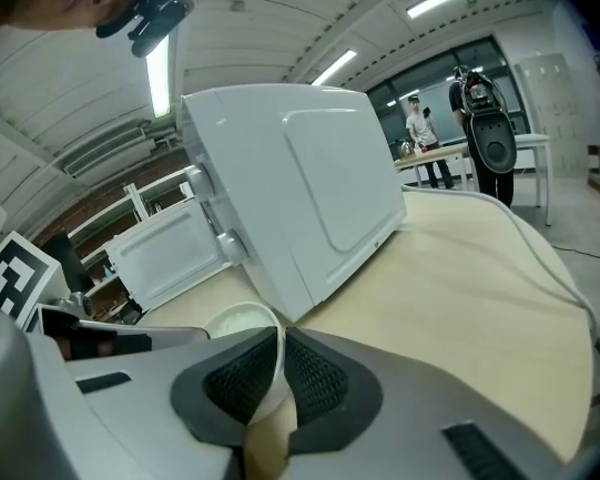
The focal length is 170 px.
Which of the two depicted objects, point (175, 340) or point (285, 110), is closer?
point (175, 340)

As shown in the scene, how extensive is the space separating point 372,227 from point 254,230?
0.547 ft

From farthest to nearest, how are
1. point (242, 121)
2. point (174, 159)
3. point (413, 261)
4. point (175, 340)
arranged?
point (174, 159) → point (413, 261) → point (242, 121) → point (175, 340)

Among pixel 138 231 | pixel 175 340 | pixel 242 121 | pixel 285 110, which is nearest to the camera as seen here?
pixel 175 340

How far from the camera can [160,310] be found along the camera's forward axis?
37.8 cm

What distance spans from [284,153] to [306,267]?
0.365 feet

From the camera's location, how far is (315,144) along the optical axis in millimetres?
167

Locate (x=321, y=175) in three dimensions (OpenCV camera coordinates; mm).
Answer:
(23, -68, 171)

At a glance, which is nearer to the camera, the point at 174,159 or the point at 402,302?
the point at 402,302

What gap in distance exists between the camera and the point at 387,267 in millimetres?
213

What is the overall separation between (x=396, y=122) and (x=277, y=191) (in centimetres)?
478.5

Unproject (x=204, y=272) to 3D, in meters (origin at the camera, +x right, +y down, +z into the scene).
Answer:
(-0.305, 0.102, 0.480)

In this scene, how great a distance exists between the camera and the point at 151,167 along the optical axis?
2.20m

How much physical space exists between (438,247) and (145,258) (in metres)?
0.69

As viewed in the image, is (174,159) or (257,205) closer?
(257,205)

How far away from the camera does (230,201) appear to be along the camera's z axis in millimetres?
125

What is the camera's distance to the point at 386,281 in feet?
0.62

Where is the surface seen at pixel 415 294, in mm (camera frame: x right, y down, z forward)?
(122, 55, 154)

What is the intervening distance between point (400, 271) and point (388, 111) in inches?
189.32

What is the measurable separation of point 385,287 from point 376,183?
0.486 feet

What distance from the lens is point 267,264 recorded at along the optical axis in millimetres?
143

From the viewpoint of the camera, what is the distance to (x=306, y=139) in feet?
0.53

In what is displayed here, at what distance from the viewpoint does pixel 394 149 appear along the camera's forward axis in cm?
370.6
